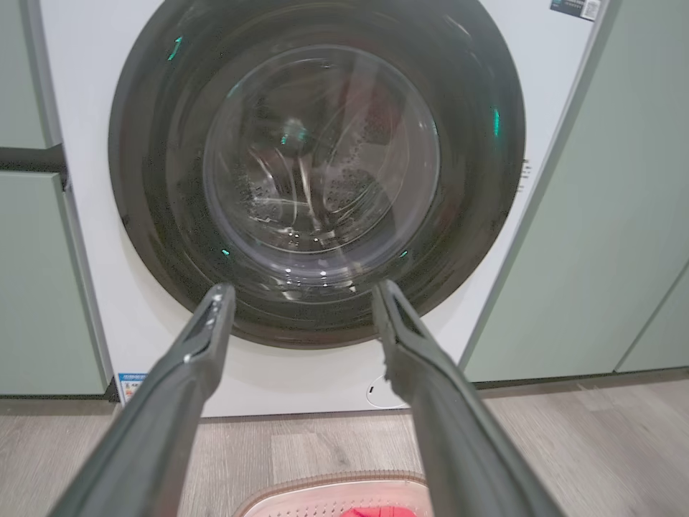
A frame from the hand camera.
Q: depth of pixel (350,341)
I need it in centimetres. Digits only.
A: 54.7
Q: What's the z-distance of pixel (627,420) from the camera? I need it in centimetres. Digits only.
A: 85.7
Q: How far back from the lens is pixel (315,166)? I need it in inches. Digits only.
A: 18.1
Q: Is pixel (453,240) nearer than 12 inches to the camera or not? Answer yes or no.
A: no
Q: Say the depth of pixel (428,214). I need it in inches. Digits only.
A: 19.3
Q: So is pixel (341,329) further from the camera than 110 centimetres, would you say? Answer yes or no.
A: no
